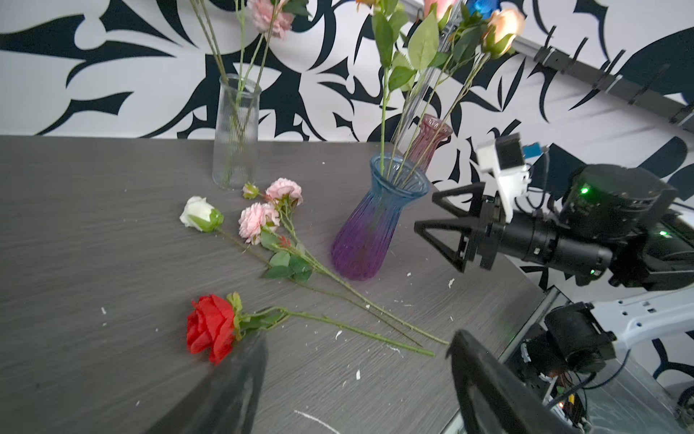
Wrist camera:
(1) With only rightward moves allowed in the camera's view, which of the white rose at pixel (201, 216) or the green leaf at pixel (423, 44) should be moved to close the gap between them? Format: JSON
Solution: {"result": "the white rose"}
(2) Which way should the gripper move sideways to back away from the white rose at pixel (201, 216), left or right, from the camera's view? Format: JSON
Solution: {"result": "right"}
